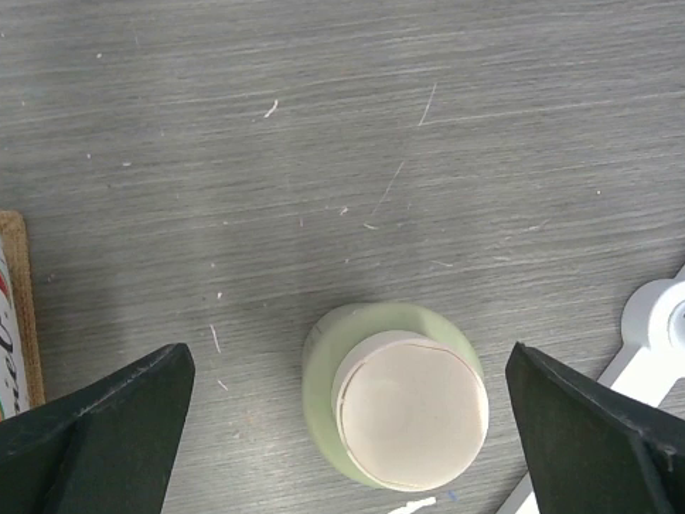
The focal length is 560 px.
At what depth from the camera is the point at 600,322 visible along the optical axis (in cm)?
33.2

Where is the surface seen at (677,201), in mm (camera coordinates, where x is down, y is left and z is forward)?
(-35, -209, 342)

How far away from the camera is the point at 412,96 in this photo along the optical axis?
1.103 ft

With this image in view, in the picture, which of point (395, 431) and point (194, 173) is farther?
point (194, 173)

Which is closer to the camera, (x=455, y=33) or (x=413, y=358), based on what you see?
(x=413, y=358)

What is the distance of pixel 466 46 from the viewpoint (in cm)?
34.1

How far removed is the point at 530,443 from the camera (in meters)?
0.129

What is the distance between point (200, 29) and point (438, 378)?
26.0 centimetres

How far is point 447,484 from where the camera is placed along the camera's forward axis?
1.042 ft

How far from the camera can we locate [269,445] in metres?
0.313

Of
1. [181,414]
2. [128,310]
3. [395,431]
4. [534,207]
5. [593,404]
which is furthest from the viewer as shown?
[534,207]

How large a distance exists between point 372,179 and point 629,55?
18.1cm

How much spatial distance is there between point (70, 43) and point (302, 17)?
0.133m

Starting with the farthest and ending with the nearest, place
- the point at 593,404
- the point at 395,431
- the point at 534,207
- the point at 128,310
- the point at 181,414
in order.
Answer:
the point at 534,207 → the point at 128,310 → the point at 395,431 → the point at 181,414 → the point at 593,404

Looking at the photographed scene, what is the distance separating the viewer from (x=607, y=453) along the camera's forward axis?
8.8 cm

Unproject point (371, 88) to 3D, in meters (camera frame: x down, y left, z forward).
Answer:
(-0.099, -0.017, 0.335)

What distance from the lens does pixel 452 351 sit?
168mm

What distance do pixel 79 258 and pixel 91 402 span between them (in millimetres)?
236

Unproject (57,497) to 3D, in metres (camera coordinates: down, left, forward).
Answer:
(0.038, 0.045, 0.085)

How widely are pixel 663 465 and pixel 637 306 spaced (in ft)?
0.928

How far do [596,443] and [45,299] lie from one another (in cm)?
30.3

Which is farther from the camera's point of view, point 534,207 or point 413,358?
point 534,207

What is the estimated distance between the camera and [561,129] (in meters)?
0.341
